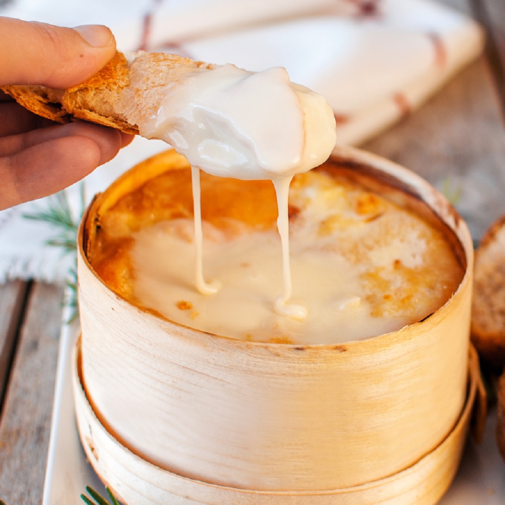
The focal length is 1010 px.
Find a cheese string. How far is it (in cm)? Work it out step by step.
Location: (284, 245)
Edges: (280, 177), (289, 317)
Size in pixels = √((289 - 280)² + (317 - 177)²) = 140 px
Physical size ≈ 4.1 cm
Distance = focal length · physical size / size in pixels = 1010 · 4.1 / 140 = 29.6 cm
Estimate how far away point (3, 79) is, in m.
0.286
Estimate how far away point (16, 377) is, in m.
0.397
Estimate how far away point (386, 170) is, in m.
0.343
